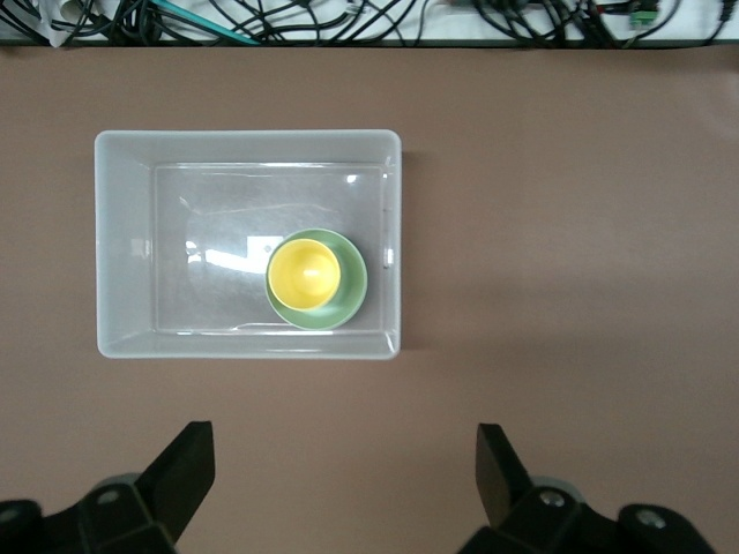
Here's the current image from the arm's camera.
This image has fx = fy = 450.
From this vantage point, how far off is the spot at pixel (452, 133) (inches)? 22
Estimate the distance from the camera to the cup seen at (306, 274). [inches] 20
Estimate the camera's range to the tub seen at (117, 255). [inches] 20
Say the depth of the bowl seen at (352, 298). [inches] 21
Please estimate how far the tub seen at (117, 255) lies from the bowl seen at (352, 298). [inches] 11
Say which is nearer to the lens: the spot at pixel (564, 241) or the spot at pixel (32, 515). spot at pixel (32, 515)
The spot at pixel (59, 184) is how far from the camera (inches)? 22
Camera distance of the spot at pixel (268, 431) (inches)? 23
